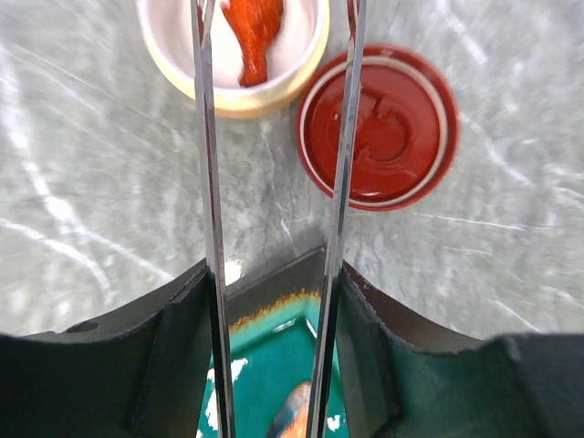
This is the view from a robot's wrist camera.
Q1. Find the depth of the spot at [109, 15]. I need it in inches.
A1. 10.3 inches

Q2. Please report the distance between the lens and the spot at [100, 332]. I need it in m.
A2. 0.070 metres

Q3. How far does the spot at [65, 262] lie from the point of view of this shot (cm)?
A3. 26.9 centimetres

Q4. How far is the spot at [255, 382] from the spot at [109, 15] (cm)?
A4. 29.4 centimetres

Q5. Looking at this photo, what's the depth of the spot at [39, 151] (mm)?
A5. 265 millimetres

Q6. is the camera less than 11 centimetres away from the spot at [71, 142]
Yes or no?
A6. no

